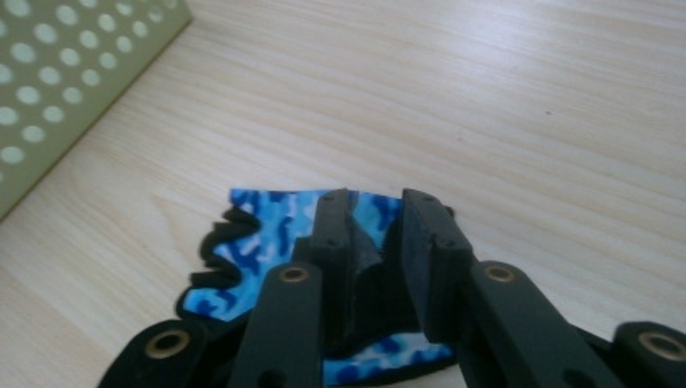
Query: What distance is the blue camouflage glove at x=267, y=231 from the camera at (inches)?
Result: 6.7
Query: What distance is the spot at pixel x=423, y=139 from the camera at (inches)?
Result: 7.4
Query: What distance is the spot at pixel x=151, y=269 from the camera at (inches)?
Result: 6.9
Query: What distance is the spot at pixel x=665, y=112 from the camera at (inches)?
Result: 6.9
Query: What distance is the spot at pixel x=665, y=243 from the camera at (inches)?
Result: 5.9
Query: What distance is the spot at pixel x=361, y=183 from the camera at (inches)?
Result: 7.1
